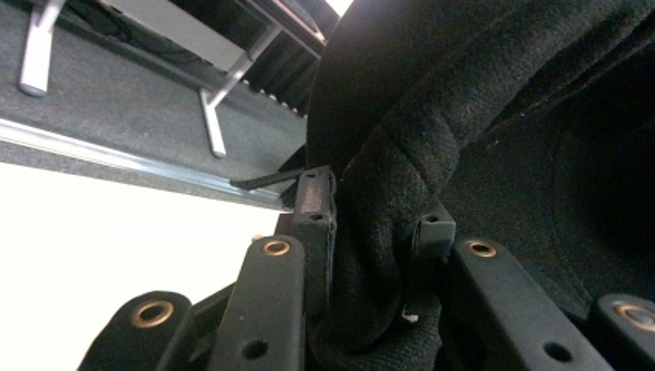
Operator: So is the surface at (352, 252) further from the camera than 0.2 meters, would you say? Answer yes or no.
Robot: No
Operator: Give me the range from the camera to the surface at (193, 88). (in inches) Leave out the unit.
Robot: 75.0
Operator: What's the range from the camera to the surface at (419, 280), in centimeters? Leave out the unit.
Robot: 8.2
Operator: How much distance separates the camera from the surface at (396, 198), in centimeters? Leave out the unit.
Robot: 8.1
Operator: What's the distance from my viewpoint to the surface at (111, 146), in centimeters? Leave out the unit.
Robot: 125.7
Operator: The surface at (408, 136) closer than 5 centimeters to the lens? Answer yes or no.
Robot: No
